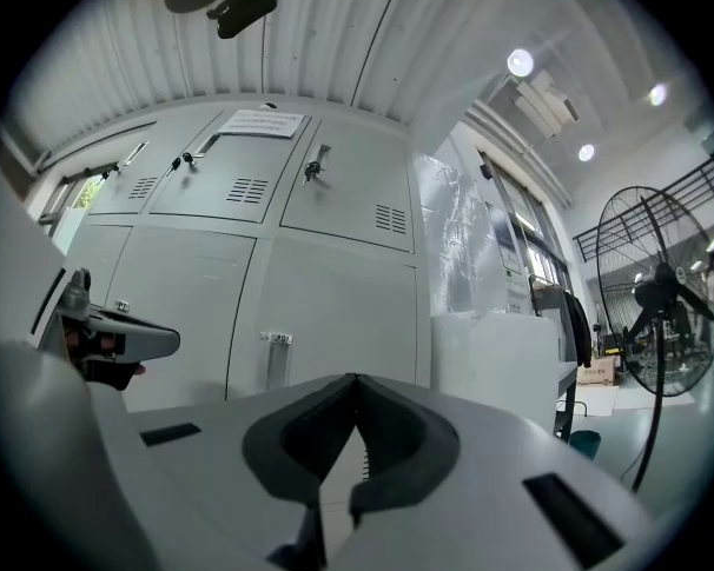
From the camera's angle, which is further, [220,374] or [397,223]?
[397,223]

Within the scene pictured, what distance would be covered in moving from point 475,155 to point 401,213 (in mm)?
2253

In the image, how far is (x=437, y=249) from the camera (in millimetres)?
470

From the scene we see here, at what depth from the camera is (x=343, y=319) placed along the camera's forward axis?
0.881 ft

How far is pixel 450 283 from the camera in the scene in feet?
1.472

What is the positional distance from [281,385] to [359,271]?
210 millimetres

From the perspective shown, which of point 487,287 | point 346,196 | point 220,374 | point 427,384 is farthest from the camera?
point 487,287

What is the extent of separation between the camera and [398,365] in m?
0.276

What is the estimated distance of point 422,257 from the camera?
1.157 ft

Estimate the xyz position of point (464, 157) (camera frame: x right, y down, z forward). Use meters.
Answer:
(1.111, -1.354, 1.475)

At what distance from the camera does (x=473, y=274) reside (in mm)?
490

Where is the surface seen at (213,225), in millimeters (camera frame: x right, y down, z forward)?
(-250, -106, 260)

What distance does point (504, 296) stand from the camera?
1.721 ft

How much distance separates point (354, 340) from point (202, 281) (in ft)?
0.838

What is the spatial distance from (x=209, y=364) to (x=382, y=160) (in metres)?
0.565

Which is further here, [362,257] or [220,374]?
[362,257]

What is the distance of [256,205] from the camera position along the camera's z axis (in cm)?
29.1

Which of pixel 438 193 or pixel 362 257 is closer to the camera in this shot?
pixel 362 257

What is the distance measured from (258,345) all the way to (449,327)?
1.044 ft

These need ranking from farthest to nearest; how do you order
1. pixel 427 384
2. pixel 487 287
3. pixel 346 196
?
pixel 487 287 → pixel 346 196 → pixel 427 384

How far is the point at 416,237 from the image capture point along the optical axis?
1.203 feet

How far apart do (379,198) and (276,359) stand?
1.197 ft

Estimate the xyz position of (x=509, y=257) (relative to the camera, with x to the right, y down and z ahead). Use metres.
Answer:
(1.217, -0.235, 1.165)
